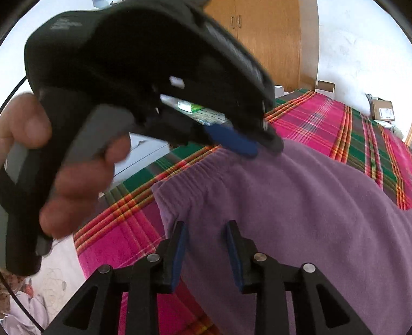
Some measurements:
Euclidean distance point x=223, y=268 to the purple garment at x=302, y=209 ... 79 millimetres
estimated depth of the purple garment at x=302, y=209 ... 117 millimetres
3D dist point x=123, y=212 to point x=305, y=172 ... 184 millimetres
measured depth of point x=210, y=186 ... 141 millimetres
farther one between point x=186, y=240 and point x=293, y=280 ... point x=186, y=240
